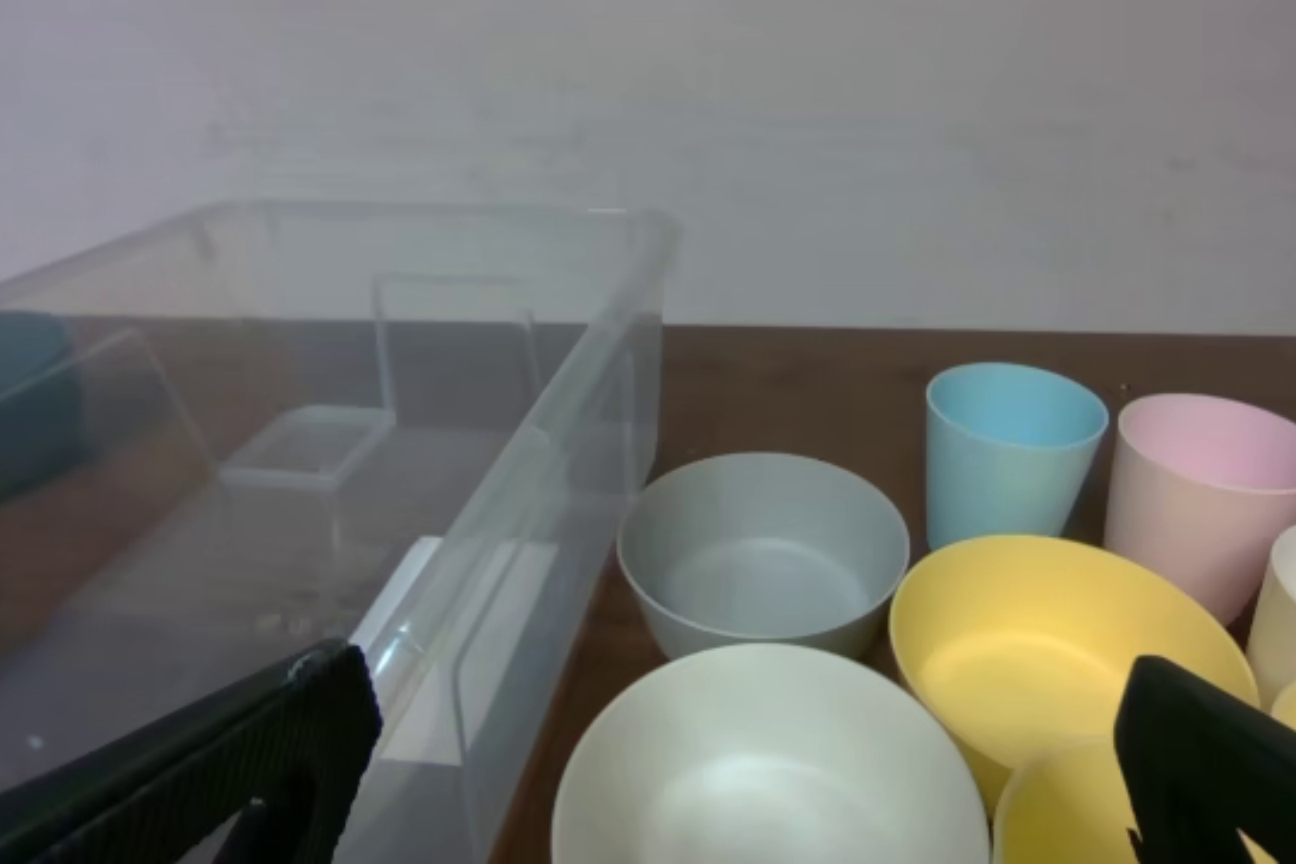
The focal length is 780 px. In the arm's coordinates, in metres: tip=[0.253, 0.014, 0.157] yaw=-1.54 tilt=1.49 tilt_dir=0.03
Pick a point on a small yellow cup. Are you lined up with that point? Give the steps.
Small yellow cup: pixel (1026, 613)
Going straight down, the gripper lands: below the picture
Offset right in the picture ≈ 0.116 m
Offset up in the picture ≈ 0.186 m
Picture right, in the arm's axes = (cos(yaw), sin(yaw)) = (cos(-1.54), sin(-1.54)) = (0.031, -1.000)
Picture up, in the arm's axes = (-sin(yaw), cos(yaw)) = (1.000, 0.031)
Move = offset right · picture right + offset up · picture up = 0.116 · (0.031, -1.000) + 0.186 · (1.000, 0.031) = (0.190, -0.110) m
Goal = tip + move = (0.253, 0.014) + (0.190, -0.110) = (0.443, -0.096) m
Distance to move = √(0.190² + (-0.110)²) = 0.220 m
Lined up (within 0.02 m)? 0.220 ≥ 0.02, so no
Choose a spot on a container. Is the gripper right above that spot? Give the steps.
Container: pixel (366, 370)
Going straight down, the gripper lands: below the picture
Offset right in the picture ≈ -0.232 m
Offset up in the picture ≈ 0.362 m
Picture right, in the arm's axes = (cos(yaw), sin(yaw)) = (cos(-1.54), sin(-1.54)) = (0.031, -1.000)
Picture up, in the arm's axes = (-sin(yaw), cos(yaw)) = (1.000, 0.031)
Move = offset right · picture right + offset up · picture up = -0.232 · (0.031, -1.000) + 0.362 · (1.000, 0.031) = (0.355, 0.243) m
Goal = tip + move = (0.253, 0.014) + (0.355, 0.243) = (0.608, 0.257) m
Distance to move = √(0.355² + 0.243²) = 0.430 m
Lined up (within 0.02 m)? 0.430 ≥ 0.02, so no
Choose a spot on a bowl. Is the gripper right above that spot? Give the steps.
Bowl: pixel (766, 757)
Going straight down, the gripper lands: below the picture
Offset right in the picture ≈ 0.004 m
Offset up in the picture ≈ 0.115 m
Picture right, in the arm's axes = (cos(yaw), sin(yaw)) = (cos(-1.54), sin(-1.54)) = (0.031, -1.000)
Picture up, in the arm's axes = (-sin(yaw), cos(yaw)) = (1.000, 0.031)
Move = offset right · picture right + offset up · picture up = 0.004 · (0.031, -1.000) + 0.115 · (1.000, 0.031) = (0.115, 0.000) m
Goal = tip + move = (0.253, 0.014) + (0.115, 0.000) = (0.368, 0.014) m
Distance to move = √(0.115² + 0.000²) = 0.115 m
Lined up (within 0.02 m)? 0.115 ≥ 0.02, so no
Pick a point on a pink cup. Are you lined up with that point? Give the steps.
Pink cup: pixel (1177, 526)
Going straight down, the gripper lands: below the picture
Offset right in the picture ≈ 0.170 m
Offset up in the picture ≈ 0.185 m
Picture right, in the arm's axes = (cos(yaw), sin(yaw)) = (cos(-1.54), sin(-1.54)) = (0.031, -1.000)
Picture up, in the arm's axes = (-sin(yaw), cos(yaw)) = (1.000, 0.031)
Move = offset right · picture right + offset up · picture up = 0.170 · (0.031, -1.000) + 0.185 · (1.000, 0.031) = (0.190, -0.164) m
Goal = tip + move = (0.253, 0.014) + (0.190, -0.164) = (0.443, -0.150) m
Distance to move = √(0.190² + (-0.164)²) = 0.251 m
Lined up (within 0.02 m)? 0.251 ≥ 0.02, so no
